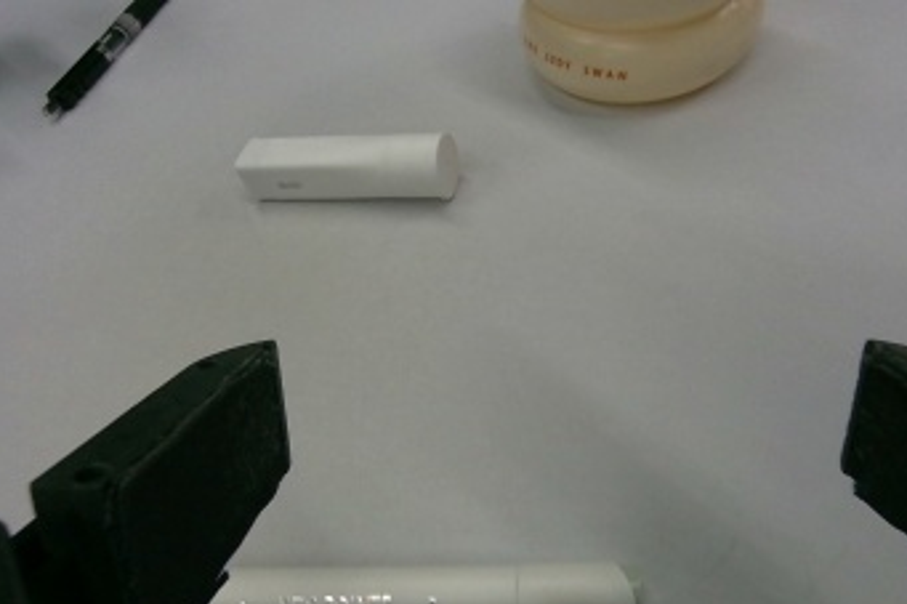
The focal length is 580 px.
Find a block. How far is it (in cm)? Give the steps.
Position in the image: (349, 166)
Opposite edges: (235, 167), (458, 167)
Size in pixels = 458 - 235 = 223 px
Actual size ≈ 9.1 cm
Depth = focal length * actual size / size in pixels = 580 * 9.1 / 223 = 23.7 cm
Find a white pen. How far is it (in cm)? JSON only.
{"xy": [437, 594], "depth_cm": 13.7}
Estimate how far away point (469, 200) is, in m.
0.23
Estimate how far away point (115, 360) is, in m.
0.21
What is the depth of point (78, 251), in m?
0.25
